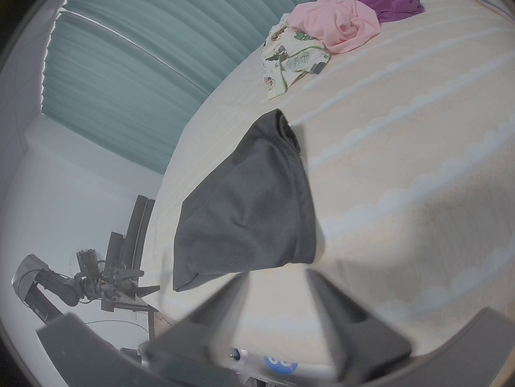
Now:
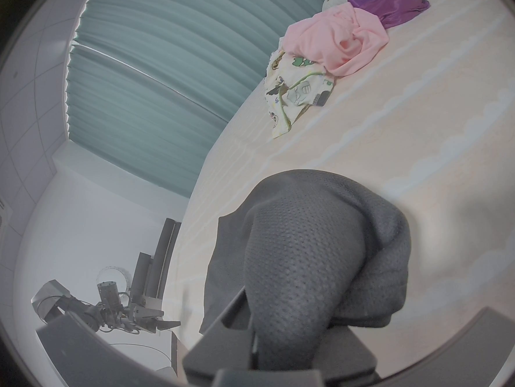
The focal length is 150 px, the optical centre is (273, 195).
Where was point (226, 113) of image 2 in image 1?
[209, 87]
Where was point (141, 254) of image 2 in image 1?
[113, 233]
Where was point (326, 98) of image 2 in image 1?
[322, 68]
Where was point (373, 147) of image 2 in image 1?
[361, 100]
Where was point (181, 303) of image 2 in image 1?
[160, 270]
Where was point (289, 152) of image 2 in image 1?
[285, 107]
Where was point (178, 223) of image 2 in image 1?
[151, 200]
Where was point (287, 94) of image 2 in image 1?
[287, 61]
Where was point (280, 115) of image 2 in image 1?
[278, 78]
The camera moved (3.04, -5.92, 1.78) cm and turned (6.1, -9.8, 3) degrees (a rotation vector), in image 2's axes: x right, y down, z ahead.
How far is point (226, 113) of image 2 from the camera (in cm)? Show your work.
Match in image 1: (209, 87)
Lens distortion: too large to triangulate
Depth ≈ 146.1 cm
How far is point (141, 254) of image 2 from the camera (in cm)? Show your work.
Match in image 1: (113, 233)
Lens distortion: too large to triangulate
Depth ≈ 161.1 cm
